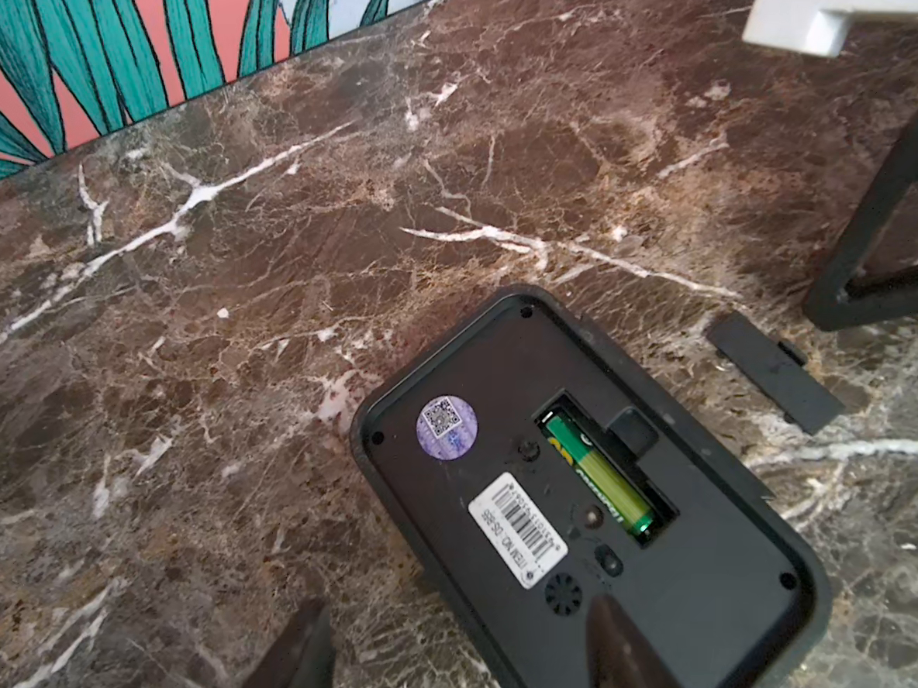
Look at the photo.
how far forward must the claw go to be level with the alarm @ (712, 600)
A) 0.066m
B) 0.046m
B
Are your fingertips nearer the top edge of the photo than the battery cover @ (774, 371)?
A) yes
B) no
B
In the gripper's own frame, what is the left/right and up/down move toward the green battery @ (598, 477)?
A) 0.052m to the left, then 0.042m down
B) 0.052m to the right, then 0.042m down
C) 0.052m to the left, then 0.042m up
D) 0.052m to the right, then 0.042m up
B
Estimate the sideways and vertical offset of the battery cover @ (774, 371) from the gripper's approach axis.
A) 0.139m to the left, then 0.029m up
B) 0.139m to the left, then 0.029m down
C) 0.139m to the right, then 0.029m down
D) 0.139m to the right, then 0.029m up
C
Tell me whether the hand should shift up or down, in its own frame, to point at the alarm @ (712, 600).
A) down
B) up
A
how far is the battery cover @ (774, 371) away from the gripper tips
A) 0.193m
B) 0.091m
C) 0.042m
A
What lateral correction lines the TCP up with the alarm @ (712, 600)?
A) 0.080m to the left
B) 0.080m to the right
B
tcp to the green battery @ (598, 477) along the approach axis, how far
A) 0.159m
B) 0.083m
B
